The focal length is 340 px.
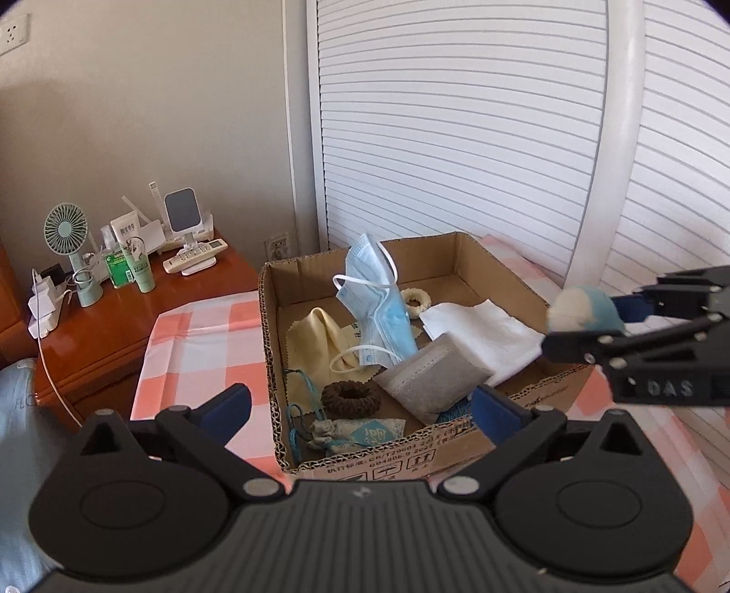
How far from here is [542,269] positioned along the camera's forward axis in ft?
1.655

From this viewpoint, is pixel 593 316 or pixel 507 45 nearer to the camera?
pixel 593 316

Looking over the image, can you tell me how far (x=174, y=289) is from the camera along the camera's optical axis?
22.11 inches

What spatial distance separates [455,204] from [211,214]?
0.577 metres

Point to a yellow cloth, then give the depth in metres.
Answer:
[315, 347], 0.308 metres

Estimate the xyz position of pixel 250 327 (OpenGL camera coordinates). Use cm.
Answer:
(-13.1, -2.5, -39.0)

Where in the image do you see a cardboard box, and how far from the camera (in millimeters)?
(494, 264), 360 millimeters

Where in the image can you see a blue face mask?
(379, 306)

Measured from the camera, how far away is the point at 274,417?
0.668 feet

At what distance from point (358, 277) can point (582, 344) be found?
0.632 feet

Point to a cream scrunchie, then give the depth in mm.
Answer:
[416,301], 397 mm

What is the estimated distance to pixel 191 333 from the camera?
38.3 cm

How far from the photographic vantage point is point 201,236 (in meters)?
0.681

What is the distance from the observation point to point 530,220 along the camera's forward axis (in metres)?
0.490

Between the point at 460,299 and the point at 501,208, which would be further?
the point at 501,208

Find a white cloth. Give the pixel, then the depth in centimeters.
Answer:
(484, 329), 33.0 centimeters

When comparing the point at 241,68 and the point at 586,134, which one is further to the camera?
the point at 241,68

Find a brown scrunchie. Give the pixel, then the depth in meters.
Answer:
(351,398), 0.277 meters

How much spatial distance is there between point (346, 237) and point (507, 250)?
53.3 centimetres

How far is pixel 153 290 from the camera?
0.558m

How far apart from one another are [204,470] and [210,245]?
2.132ft

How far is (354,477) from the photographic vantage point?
198mm

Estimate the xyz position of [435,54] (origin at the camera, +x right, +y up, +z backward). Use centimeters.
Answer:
(13.4, 45.0, -47.4)
